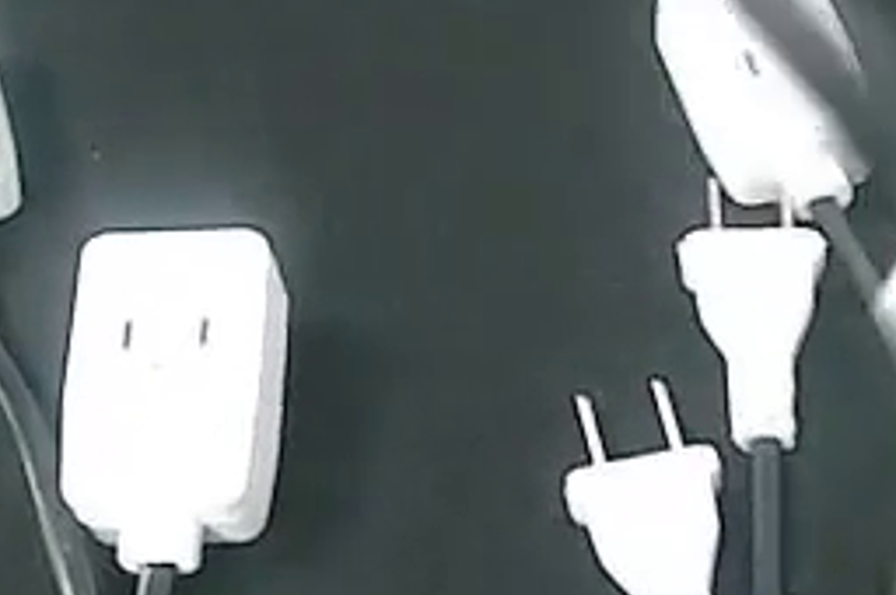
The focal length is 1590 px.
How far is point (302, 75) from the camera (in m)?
0.311
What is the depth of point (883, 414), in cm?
27.0
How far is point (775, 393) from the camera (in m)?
0.264
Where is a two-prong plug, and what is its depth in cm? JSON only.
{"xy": [649, 516], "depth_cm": 24.6}
